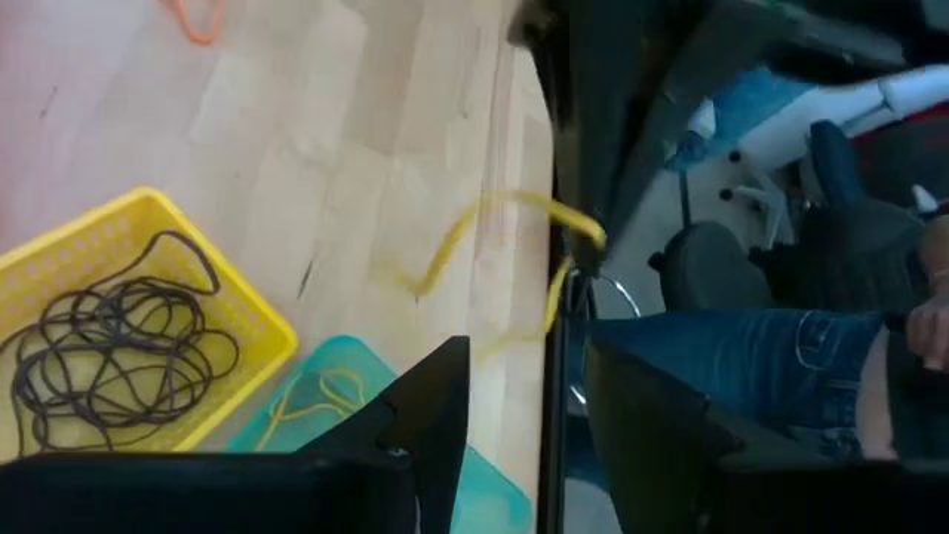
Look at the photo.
fingertip-to-yellow basket @ (x=83, y=251) distance = 24.3 centimeters.
fingertip-to-teal basket @ (x=493, y=505) distance = 27.6 centimeters.
